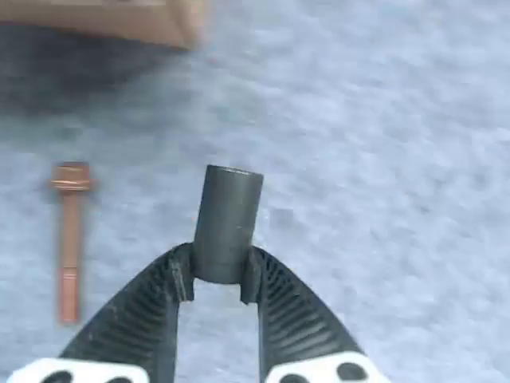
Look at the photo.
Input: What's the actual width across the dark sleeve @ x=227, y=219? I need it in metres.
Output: 0.018 metres
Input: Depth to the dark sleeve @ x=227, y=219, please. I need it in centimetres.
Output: 11.4 centimetres
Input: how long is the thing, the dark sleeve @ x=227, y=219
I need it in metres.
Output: 0.036 metres
